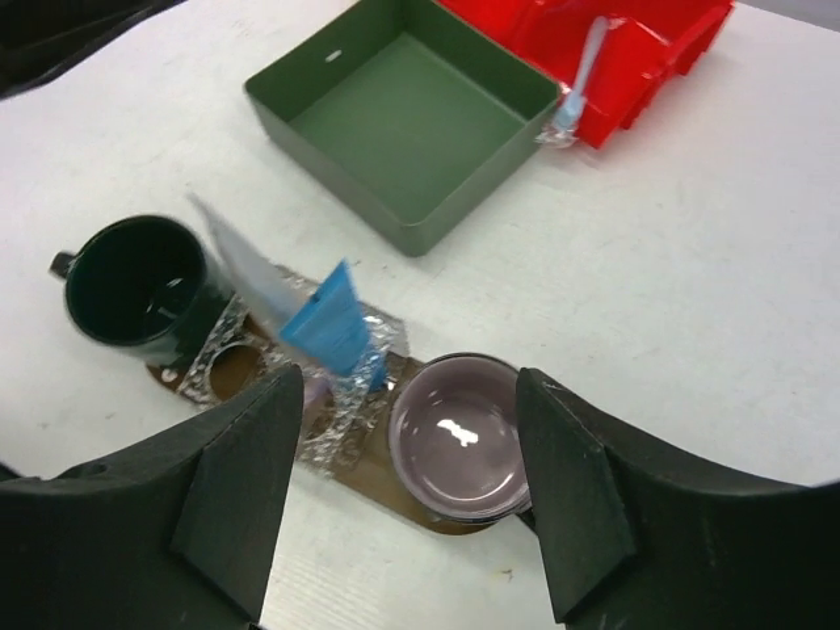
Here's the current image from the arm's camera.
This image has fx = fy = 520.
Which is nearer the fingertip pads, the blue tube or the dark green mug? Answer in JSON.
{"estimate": "blue tube"}
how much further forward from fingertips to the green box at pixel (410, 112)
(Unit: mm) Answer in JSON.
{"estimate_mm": 380}
